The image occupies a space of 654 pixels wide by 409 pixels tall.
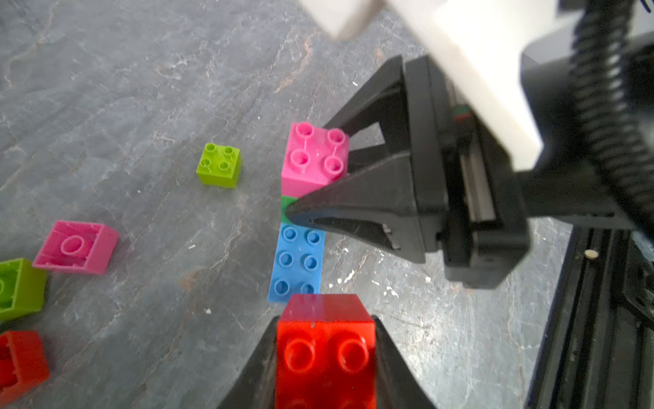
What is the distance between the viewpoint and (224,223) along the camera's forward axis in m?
0.211

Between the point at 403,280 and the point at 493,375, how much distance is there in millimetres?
103

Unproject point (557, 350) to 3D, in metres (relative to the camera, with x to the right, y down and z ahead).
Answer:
(0.222, 0.129, 0.217)

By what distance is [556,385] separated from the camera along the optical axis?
0.672ft

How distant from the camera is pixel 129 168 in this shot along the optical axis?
0.216m

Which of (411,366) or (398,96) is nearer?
(398,96)

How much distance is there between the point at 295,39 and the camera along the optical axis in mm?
336

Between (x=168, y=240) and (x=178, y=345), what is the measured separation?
0.078 m

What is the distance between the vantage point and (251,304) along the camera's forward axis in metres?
0.188

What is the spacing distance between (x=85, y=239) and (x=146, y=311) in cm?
6.6

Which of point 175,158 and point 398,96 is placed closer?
point 398,96

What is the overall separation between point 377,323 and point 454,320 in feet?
0.554

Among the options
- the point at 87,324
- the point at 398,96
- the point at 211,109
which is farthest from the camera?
the point at 211,109

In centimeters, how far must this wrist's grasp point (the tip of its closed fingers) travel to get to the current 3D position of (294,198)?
6.1

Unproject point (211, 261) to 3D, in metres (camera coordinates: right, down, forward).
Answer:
(-0.097, 0.045, 0.196)

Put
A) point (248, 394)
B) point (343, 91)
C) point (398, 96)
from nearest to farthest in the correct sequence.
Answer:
point (248, 394) → point (398, 96) → point (343, 91)

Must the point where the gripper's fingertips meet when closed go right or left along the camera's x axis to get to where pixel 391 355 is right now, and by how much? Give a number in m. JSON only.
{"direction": "right", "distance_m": 0.021}

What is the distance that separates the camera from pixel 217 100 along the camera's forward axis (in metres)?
0.266

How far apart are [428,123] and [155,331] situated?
219mm

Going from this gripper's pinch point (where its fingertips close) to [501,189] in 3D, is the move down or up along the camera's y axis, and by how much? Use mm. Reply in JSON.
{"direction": "up", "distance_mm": 55}

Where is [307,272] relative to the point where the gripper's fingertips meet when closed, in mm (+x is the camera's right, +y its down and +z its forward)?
(-11, -11, 51)

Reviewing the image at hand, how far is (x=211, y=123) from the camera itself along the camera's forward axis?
0.253 meters

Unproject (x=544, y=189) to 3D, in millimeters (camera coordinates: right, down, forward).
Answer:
(76, -5, 79)

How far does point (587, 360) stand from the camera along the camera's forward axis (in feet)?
0.715

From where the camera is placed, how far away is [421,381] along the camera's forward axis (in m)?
0.186

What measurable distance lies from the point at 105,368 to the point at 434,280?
269 millimetres

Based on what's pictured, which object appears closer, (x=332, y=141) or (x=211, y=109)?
(x=332, y=141)
